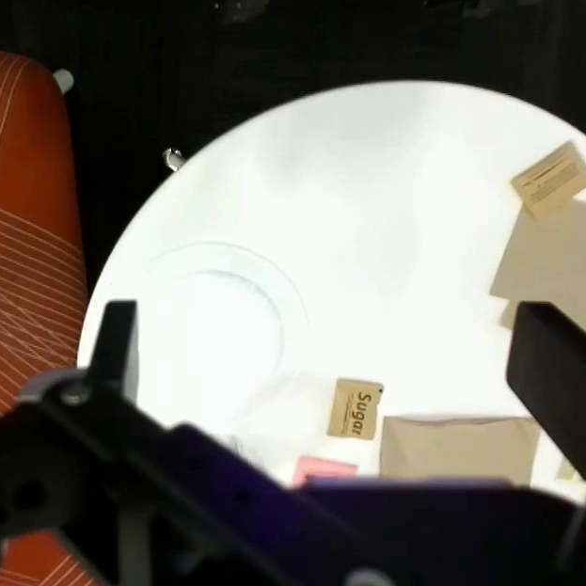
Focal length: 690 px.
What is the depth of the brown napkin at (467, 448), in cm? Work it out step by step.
Actual size ≈ 16.0 cm
Edges: (381, 445), (535, 452)
Size in pixels = sqrt((535 - 381)^2 + (452 - 445)^2) = 154 px
Distance from the camera = focal length * actual size / size in pixels = 690 * 16.0 / 154 = 71.7 cm
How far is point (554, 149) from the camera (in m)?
0.618
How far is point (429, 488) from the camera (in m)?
0.096
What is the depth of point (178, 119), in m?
1.234
